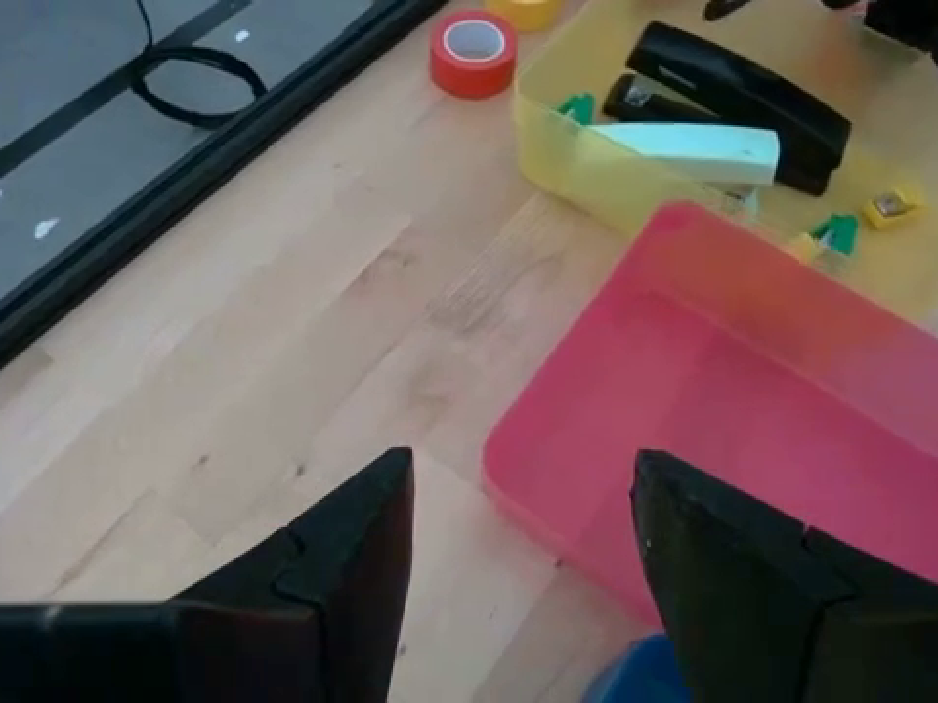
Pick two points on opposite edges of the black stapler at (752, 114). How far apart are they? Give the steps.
True size ≈ 14.1 cm
Edge pixels: (627, 65), (842, 150)
Size in the image = √((842 - 627)² + (150 - 65)²) = 231 px
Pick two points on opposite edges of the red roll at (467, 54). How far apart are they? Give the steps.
True size ≈ 5.8 cm
Edge pixels: (430, 54), (516, 54)
Size in the image = 516 - 430 = 86 px
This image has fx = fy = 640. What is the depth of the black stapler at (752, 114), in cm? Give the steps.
Depth = focal length × true size / size in the image = 640 × 14.1 / 231 = 39.1 cm
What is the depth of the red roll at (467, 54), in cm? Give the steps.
Depth = focal length × true size / size in the image = 640 × 5.8 / 86 = 43.2 cm
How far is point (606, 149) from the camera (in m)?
0.346
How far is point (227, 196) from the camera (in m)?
0.396
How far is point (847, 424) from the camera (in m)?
0.346
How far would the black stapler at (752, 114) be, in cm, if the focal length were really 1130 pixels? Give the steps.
Depth = focal length × true size / size in the image = 1130 × 14.1 / 231 = 69.0 cm
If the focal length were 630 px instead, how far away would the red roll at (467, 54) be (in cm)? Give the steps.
Depth = focal length × true size / size in the image = 630 × 5.8 / 86 = 42.5 cm
